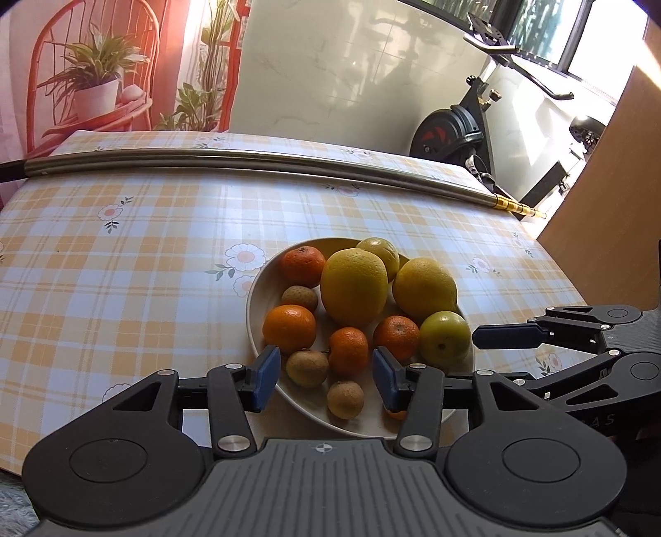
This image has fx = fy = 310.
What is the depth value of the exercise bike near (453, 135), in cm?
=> From the lens, the exercise bike near (453, 135) is about 118.0 centimeters away.
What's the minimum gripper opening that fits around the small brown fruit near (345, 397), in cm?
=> A grasp on the small brown fruit near (345, 397) requires a jaw opening of about 2.4 centimeters.
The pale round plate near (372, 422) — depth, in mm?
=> The estimated depth of the pale round plate near (372, 422) from the camera is 197 millimeters.
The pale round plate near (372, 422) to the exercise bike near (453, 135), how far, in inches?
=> The 3D distance between the pale round plate near (372, 422) and the exercise bike near (453, 135) comes to 52.9 inches.
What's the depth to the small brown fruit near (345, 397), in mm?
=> Relative to the camera, the small brown fruit near (345, 397) sits at a depth of 188 millimeters.
